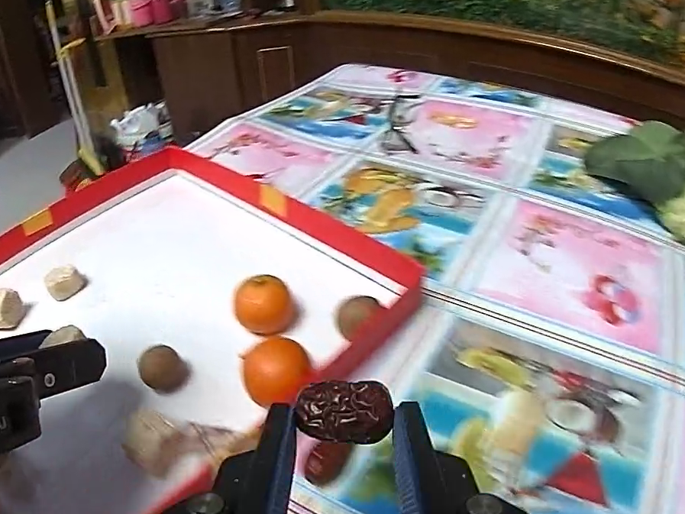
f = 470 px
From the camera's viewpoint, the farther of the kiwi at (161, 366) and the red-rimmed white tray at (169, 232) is the red-rimmed white tray.
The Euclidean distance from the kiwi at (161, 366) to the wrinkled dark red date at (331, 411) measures 123 mm.
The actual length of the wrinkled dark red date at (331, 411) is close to 24 mm.
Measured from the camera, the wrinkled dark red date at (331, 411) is 113 mm away.
